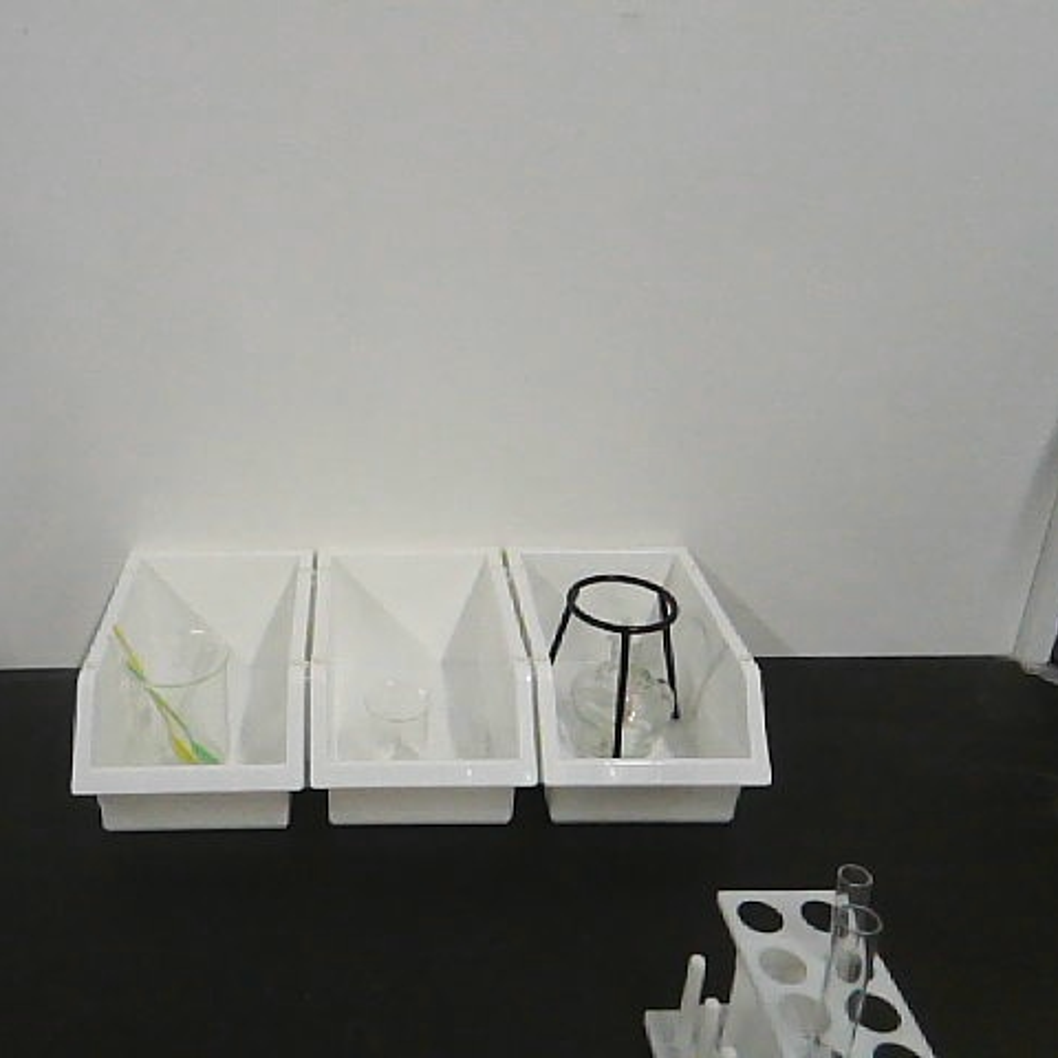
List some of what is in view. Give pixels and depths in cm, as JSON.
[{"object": "small glass beaker", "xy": [397, 713], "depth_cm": 87.9}, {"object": "clear round glass flask", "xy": [646, 717], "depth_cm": 87.5}, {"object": "black wire tripod stand", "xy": [571, 609], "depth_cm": 91.8}, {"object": "yellow green stirring stick", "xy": [188, 750], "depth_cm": 83.0}, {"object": "large glass beaker", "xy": [170, 679], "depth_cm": 92.8}]
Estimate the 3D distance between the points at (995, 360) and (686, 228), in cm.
27.8
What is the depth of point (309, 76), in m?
0.765
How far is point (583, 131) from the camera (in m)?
0.784
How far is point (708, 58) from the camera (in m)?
0.769
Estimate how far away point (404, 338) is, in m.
0.844
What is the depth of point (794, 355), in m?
0.861
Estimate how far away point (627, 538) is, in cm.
91.4
